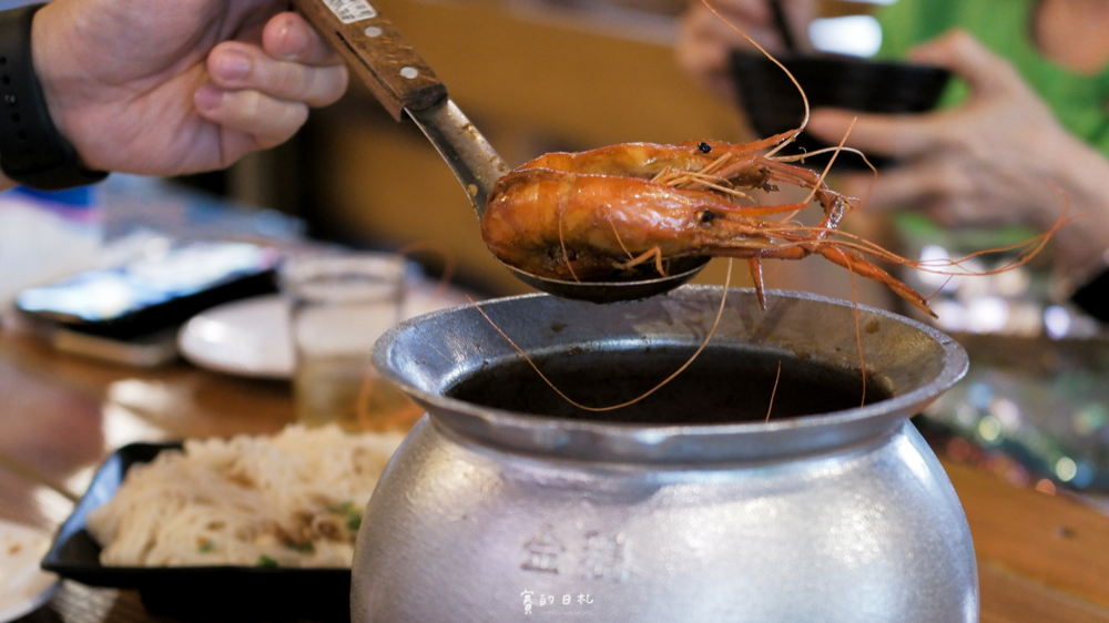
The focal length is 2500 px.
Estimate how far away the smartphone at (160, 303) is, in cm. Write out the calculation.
Edge pixels: (29, 323), (278, 256)
True span parallel to the image plane ≈ 14.3 cm
Apparent span = √((278 - 29)² + (323 - 256)²) = 258 px
Depth = focal length · true span / apparent span = 2500 · 14.3 / 258 = 138.6 cm
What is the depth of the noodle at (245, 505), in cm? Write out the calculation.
Edge pixels: (89, 513), (362, 517)
True span parallel to the image plane ≈ 11.8 cm
Apparent span = √((362 - 89)² + (517 - 513)²) = 273 px
Depth = focal length · true span / apparent span = 2500 · 11.8 / 273 = 108.1 cm
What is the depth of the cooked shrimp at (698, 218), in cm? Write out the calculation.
Edge pixels: (486, 243), (900, 257)
True span parallel to the image plane ≈ 16.2 cm
Apparent span = √((900 - 486)² + (257 - 243)²) = 414 px
Depth = focal length · true span / apparent span = 2500 · 16.2 / 414 = 97.8 cm
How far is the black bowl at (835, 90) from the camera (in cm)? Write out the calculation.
Edge pixels: (729, 59), (947, 86)
True span parallel to the image plane ≈ 11.4 cm
Apparent span = √((947 - 729)² + (86 - 59)²) = 220 px
Depth = focal length · true span / apparent span = 2500 · 11.4 / 220 = 129.5 cm
